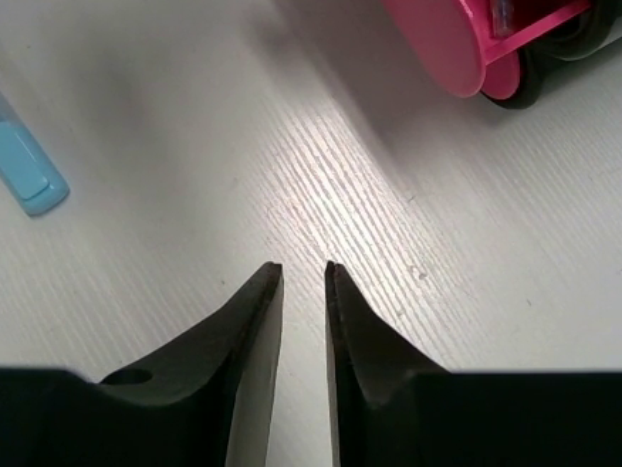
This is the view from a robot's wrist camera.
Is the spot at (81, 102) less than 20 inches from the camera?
yes
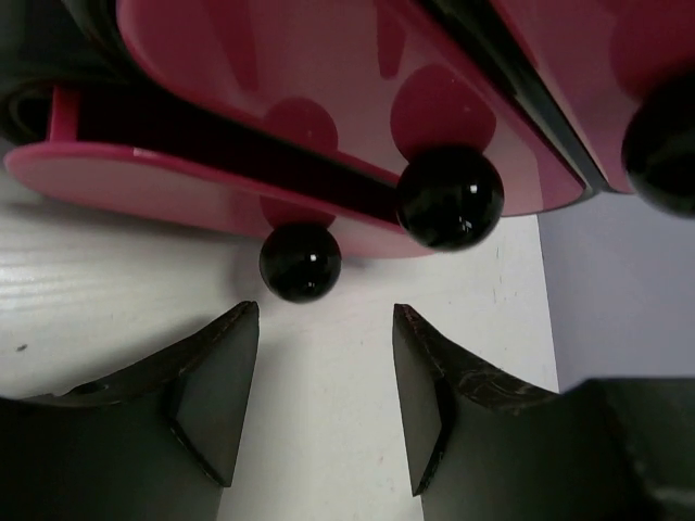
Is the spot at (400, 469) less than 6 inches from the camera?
no
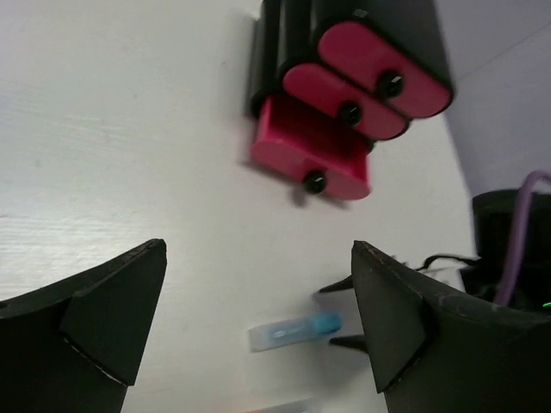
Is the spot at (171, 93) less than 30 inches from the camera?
yes
